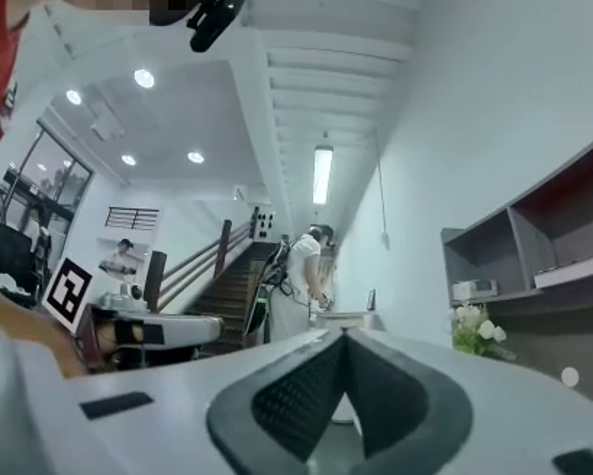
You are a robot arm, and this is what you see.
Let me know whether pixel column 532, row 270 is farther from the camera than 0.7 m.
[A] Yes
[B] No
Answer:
[B] No
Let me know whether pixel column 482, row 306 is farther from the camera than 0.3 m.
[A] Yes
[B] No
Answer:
[A] Yes
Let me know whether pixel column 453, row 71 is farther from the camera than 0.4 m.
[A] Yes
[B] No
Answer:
[A] Yes
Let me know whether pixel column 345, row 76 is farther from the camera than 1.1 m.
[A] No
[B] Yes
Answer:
[B] Yes
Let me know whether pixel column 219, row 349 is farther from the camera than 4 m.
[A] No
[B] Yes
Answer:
[A] No
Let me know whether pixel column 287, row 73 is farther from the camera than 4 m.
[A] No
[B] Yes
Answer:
[A] No
